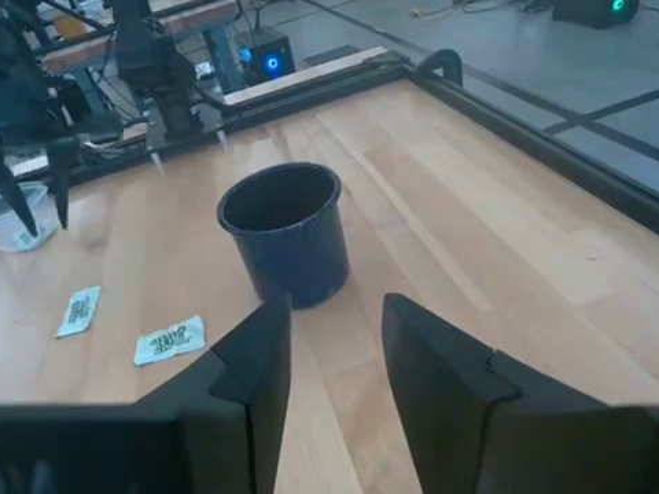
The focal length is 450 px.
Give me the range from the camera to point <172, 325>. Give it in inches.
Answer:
roughly 15.3 in
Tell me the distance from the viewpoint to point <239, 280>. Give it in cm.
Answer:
roughly 42.1 cm
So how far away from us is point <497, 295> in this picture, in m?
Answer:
roughly 0.352 m
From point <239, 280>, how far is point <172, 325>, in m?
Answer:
roughly 0.074 m
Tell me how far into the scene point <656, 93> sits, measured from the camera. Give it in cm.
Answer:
roughly 232.8 cm
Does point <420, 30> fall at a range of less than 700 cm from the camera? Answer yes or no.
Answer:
yes
